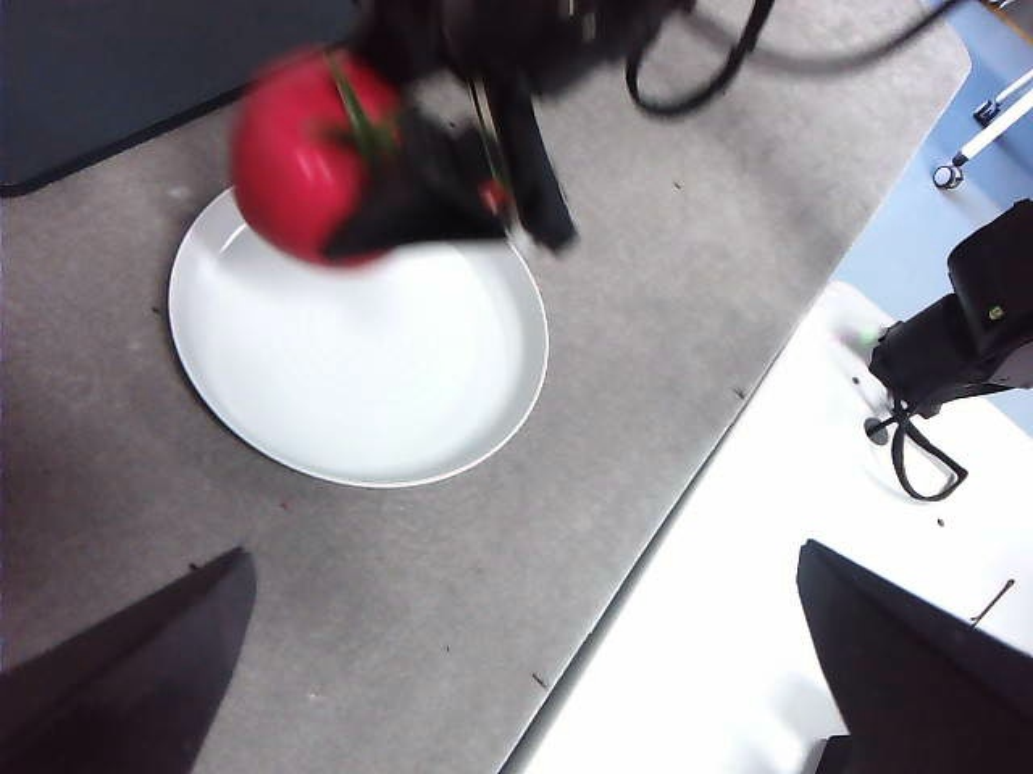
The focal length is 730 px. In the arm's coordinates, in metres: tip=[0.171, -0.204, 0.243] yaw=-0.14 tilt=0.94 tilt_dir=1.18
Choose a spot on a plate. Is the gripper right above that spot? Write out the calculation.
Plate: pixel (359, 362)
Going straight down, the gripper lands at: (358, 724)
Error right in the picture: about -0.021 m
Error up in the picture: about 0.163 m
Picture right, in the arm's axes = (cos(yaw), sin(yaw)) = (cos(-0.14), sin(-0.14)) = (0.990, -0.140)
Picture up, in the arm's axes = (-sin(yaw), cos(yaw)) = (0.140, 0.990)
Move = error right * picture right + error up * picture up = -0.021 * (0.990, -0.140) + 0.163 * (0.140, 0.990) = (0.002, 0.164) m
Target = tip + move = (0.171, -0.204) + (0.002, 0.164) = (0.173, -0.040) m
Length of the move = sqrt(0.002^2 + 0.164^2) = 0.164 m
Lined up (within 0.02 m)? 0.164 >= 0.02, so no
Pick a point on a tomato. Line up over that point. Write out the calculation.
Tomato: pixel (299, 153)
Going straight down, the gripper lands at: (358, 724)
Error right in the picture: about -0.059 m
Error up in the picture: about 0.166 m
Picture right, in the arm's axes = (cos(yaw), sin(yaw)) = (cos(-0.14), sin(-0.14)) = (0.990, -0.140)
Picture up, in the arm's axes = (-sin(yaw), cos(yaw)) = (0.140, 0.990)
Move = error right * picture right + error up * picture up = -0.059 * (0.990, -0.140) + 0.166 * (0.140, 0.990) = (-0.035, 0.173) m
Target = tip + move = (0.171, -0.204) + (-0.035, 0.173) = (0.136, -0.031) m
Length of the move = sqrt((-0.035)^2 + 0.173^2) = 0.177 m
Already lined up (within 0.02 m)? 0.177 >= 0.02, so no
